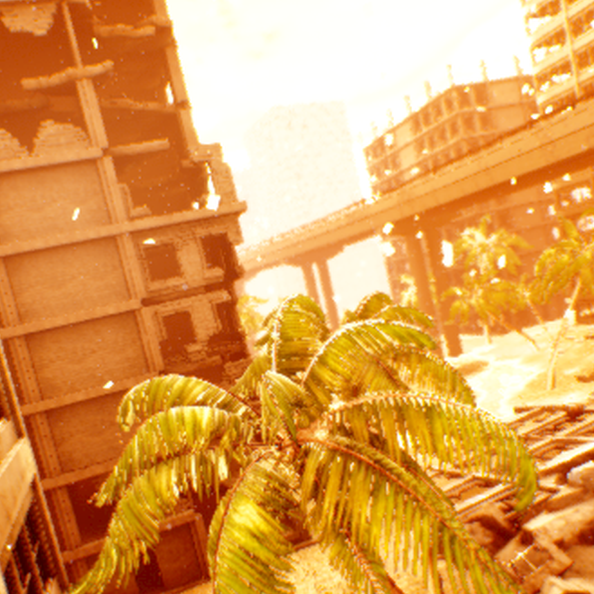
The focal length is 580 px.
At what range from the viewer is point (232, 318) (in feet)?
97.3

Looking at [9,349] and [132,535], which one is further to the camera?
[9,349]

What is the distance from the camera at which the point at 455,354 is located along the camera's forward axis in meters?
70.8

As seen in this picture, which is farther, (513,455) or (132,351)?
(132,351)

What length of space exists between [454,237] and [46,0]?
2534 inches

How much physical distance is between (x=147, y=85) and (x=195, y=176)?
7863 millimetres

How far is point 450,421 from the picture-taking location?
33.7 feet

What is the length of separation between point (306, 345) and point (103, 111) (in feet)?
66.0

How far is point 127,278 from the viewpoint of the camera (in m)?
23.7

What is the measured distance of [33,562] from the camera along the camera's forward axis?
8404 millimetres

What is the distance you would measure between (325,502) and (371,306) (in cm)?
1281

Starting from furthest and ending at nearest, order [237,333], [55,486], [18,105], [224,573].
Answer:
[237,333]
[18,105]
[55,486]
[224,573]

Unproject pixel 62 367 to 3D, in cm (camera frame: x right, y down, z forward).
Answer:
(-958, 294, 2271)

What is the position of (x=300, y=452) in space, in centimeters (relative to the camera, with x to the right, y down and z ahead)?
(4, 281, 1006)

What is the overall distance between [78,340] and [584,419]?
2699 centimetres

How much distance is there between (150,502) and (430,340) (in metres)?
5.83

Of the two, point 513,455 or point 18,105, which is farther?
point 18,105

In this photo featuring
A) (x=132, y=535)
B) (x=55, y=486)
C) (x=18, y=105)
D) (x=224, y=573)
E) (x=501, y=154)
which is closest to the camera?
(x=224, y=573)

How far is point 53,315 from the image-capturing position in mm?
22754

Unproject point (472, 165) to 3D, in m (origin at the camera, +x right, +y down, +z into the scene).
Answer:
(14.94, -11.02, 52.63)

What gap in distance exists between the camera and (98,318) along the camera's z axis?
918 inches

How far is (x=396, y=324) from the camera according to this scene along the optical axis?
390 inches

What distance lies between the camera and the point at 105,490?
858 centimetres
